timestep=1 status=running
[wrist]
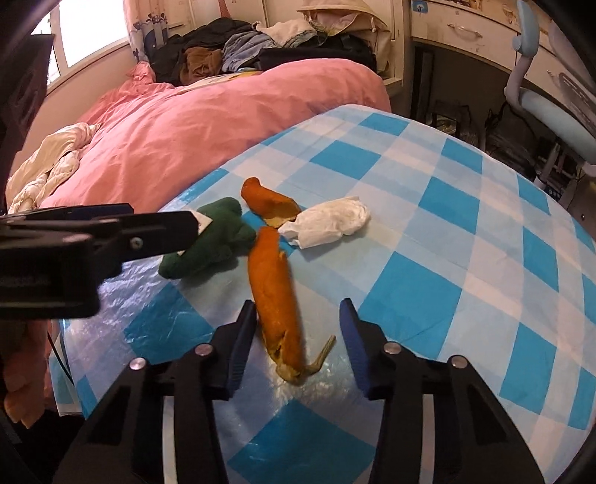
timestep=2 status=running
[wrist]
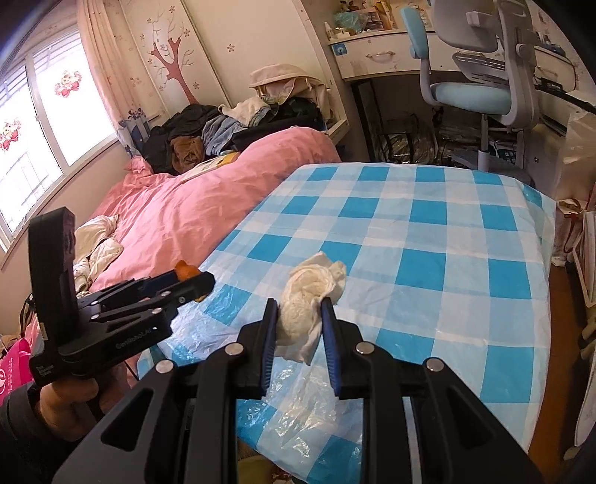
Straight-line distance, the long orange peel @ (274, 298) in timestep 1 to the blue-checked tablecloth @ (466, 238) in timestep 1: 14.9 centimeters.
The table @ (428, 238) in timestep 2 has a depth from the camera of 25.8 centimeters.
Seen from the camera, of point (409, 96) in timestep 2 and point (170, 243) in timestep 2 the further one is point (409, 96) in timestep 2.
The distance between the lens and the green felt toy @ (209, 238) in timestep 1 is 13.6 centimeters.
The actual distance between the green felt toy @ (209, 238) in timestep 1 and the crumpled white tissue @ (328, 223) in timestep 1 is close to 7.7 centimeters.
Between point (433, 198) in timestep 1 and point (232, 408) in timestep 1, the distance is 21.2 centimeters.
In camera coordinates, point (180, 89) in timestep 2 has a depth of 110.8 centimeters.
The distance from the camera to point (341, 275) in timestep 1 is 13.9 centimeters.
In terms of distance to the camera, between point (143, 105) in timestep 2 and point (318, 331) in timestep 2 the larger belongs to point (143, 105) in timestep 2.
